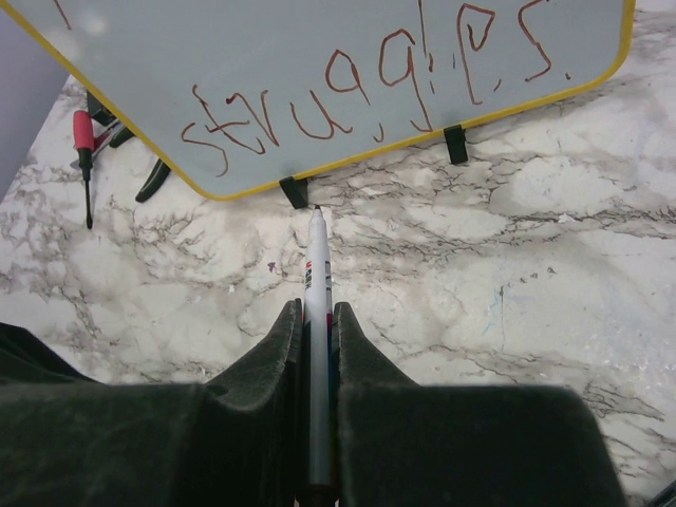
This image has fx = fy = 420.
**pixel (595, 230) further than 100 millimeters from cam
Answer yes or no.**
yes

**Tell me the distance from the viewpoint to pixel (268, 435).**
~6.1 centimeters

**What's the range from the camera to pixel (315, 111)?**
~30.7 centimeters

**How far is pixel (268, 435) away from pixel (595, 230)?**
~27.9 centimeters

